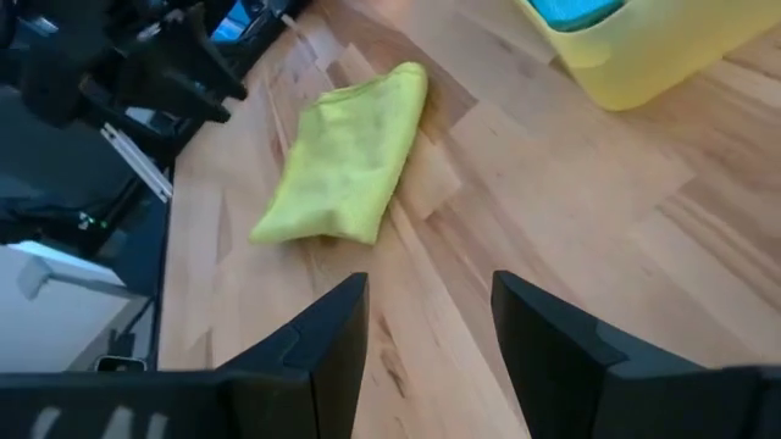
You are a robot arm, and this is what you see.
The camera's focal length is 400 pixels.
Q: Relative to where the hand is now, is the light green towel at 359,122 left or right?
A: left
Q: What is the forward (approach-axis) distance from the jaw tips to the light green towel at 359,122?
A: ~9.5 in
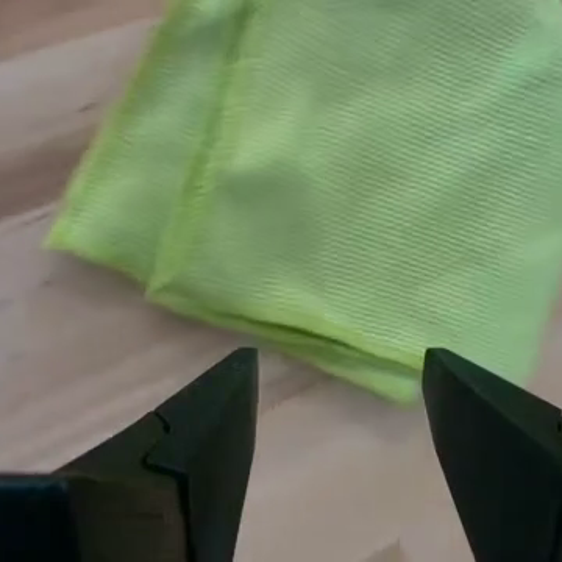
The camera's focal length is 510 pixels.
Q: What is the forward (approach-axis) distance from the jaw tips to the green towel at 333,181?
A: ~3.6 in
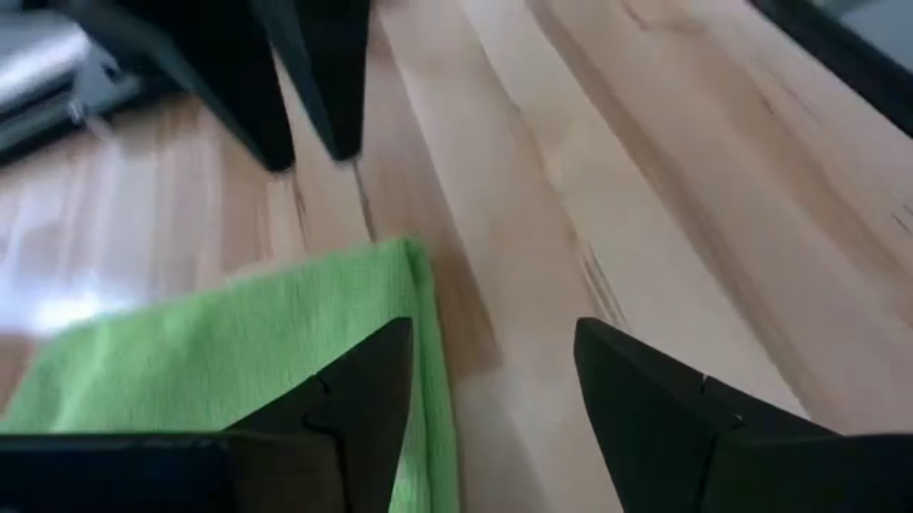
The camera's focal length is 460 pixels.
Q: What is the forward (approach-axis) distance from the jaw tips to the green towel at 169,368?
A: ~3.7 in
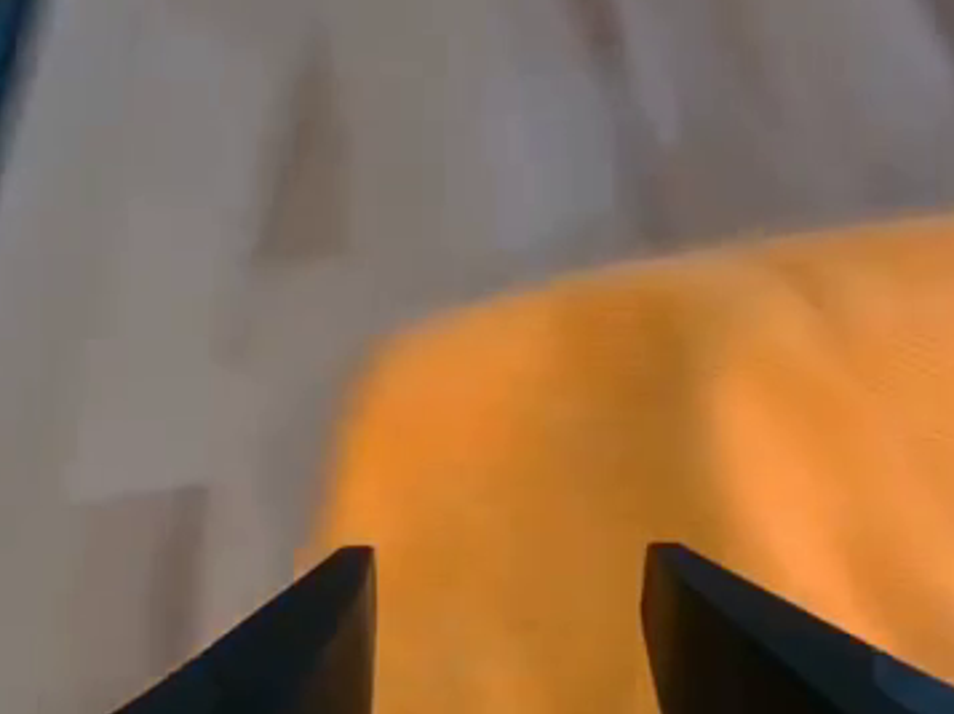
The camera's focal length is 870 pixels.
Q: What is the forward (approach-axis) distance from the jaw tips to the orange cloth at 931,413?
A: ~3.2 in
